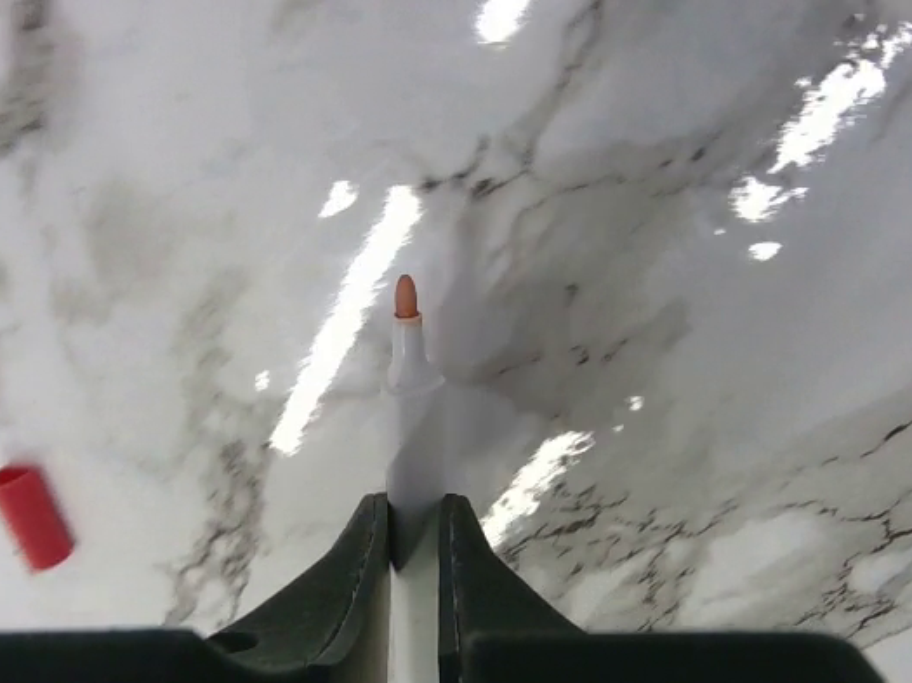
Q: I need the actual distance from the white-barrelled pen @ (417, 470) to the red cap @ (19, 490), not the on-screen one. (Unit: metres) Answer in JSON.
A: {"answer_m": 0.116}
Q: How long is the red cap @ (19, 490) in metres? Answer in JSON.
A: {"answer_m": 0.032}
